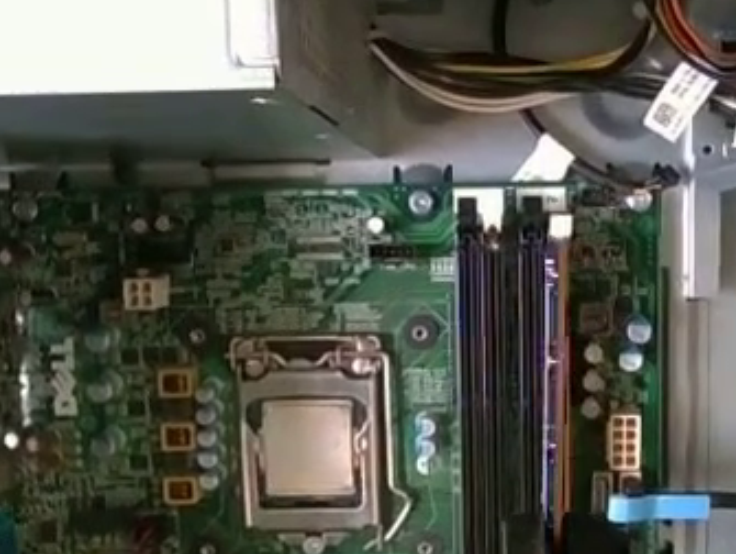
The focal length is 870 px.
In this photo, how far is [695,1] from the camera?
0.23m

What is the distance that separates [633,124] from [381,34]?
0.297ft

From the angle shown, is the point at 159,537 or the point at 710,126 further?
the point at 159,537

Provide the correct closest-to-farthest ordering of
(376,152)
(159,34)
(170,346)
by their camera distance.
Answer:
(159,34) < (376,152) < (170,346)

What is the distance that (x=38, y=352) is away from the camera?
0.31 metres

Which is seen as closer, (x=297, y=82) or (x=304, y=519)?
(x=297, y=82)

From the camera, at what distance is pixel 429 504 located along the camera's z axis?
0.30 m

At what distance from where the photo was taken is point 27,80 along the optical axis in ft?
0.51

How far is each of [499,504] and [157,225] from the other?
0.476 ft

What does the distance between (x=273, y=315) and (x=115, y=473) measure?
0.08 m

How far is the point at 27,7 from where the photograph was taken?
0.507 feet

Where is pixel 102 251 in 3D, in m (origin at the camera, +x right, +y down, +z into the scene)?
(-0.088, -0.008, 0.306)

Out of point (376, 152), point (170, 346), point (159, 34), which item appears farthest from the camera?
point (170, 346)

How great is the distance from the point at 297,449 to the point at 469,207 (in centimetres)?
10.0

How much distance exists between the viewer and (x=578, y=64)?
0.28 meters

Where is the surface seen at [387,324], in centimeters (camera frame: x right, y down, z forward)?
(0.7, 1.6, 29.4)

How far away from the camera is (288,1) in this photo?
0.16 metres

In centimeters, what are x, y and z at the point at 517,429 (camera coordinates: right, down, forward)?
(5.0, 5.1, 28.3)

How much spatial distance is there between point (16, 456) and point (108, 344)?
2.09 inches

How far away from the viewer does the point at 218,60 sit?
151 millimetres

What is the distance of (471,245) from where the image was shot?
0.921ft

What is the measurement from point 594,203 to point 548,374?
0.06 metres
